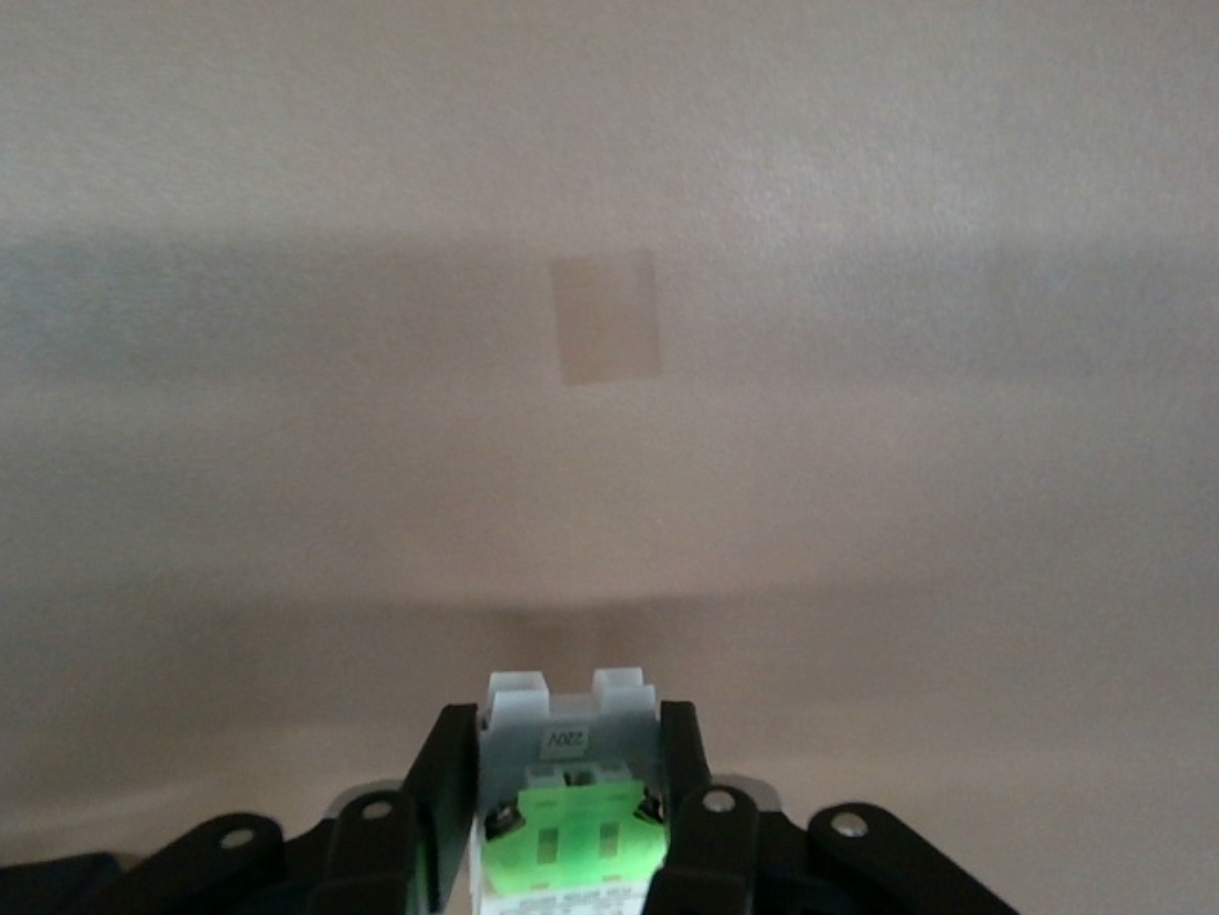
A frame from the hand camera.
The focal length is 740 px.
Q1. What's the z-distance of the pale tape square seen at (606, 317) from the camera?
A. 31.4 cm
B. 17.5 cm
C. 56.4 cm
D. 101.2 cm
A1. B. 17.5 cm

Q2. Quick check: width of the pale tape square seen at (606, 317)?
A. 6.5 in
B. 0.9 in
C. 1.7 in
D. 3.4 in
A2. B. 0.9 in

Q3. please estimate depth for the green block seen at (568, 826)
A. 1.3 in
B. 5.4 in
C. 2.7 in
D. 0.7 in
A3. B. 5.4 in

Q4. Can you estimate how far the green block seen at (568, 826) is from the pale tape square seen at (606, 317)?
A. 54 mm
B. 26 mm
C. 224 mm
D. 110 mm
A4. D. 110 mm

